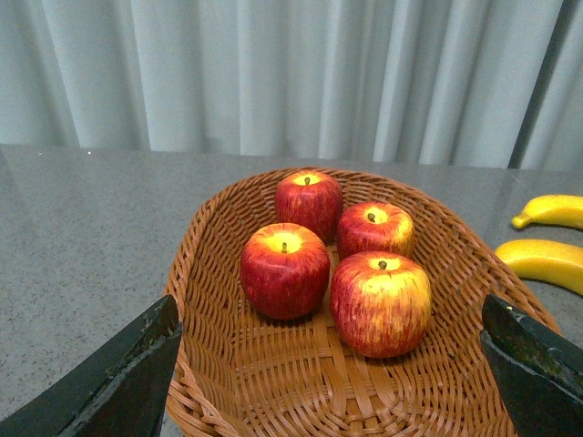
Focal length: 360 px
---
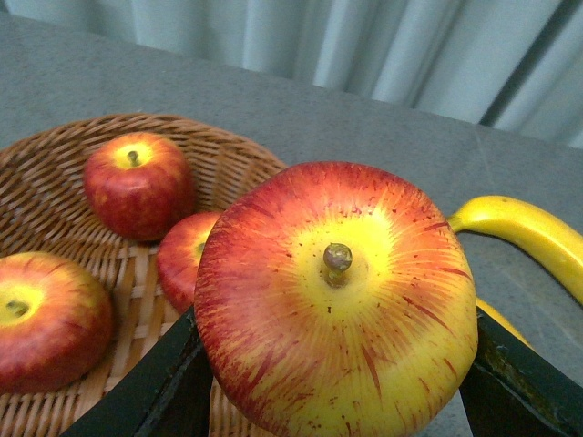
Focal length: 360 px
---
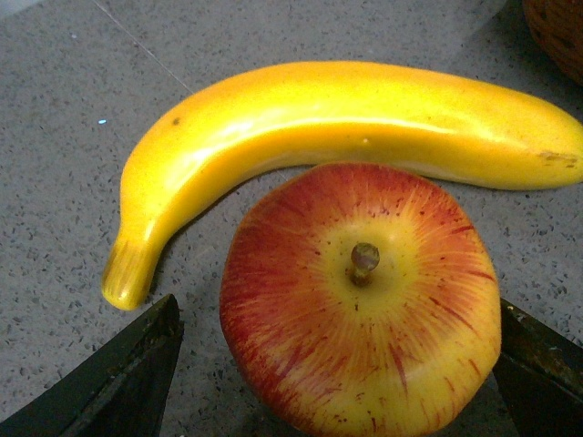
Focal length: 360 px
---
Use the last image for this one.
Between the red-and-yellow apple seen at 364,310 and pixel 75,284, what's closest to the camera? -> The red-and-yellow apple seen at 364,310 is the nearer one.
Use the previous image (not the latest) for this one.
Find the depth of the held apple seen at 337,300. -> Maybe 7.3 centimeters.
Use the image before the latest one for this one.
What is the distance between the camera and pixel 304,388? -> 6.6 centimeters or so.
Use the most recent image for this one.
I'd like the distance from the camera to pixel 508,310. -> That's 8.6 centimeters.
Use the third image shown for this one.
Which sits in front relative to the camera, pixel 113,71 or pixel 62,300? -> Closer: pixel 62,300
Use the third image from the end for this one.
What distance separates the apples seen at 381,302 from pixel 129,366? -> Roughly 17.5 centimeters.
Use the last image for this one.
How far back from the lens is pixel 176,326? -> Estimated at 9.2 centimeters.
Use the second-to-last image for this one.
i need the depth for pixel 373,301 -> The depth is 7.3 centimeters.
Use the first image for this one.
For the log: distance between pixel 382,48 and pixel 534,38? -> It comes to 22.2 centimeters.
